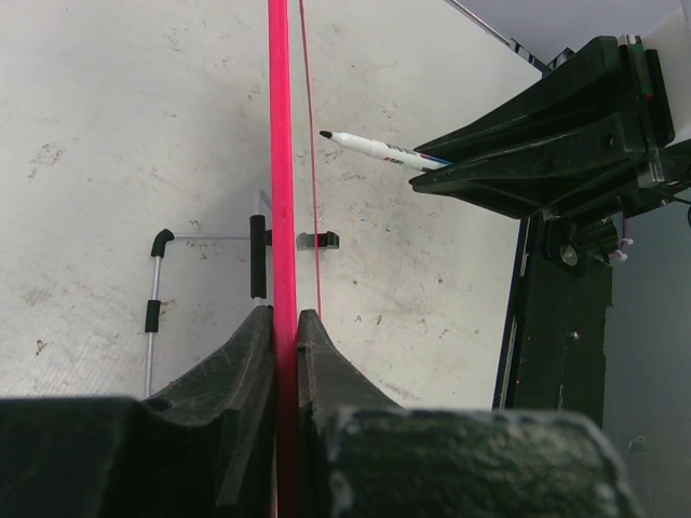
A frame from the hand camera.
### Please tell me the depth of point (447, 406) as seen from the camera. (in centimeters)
48.1 centimetres

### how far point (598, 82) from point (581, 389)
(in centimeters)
43.6 centimetres

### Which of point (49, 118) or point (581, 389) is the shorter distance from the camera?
point (49, 118)

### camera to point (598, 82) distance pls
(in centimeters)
24.9 centimetres

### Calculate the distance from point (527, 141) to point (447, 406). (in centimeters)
30.1 centimetres

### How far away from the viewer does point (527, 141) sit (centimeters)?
27.0 centimetres

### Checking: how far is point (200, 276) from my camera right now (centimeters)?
39.8 centimetres

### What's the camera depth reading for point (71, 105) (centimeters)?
38.8 centimetres

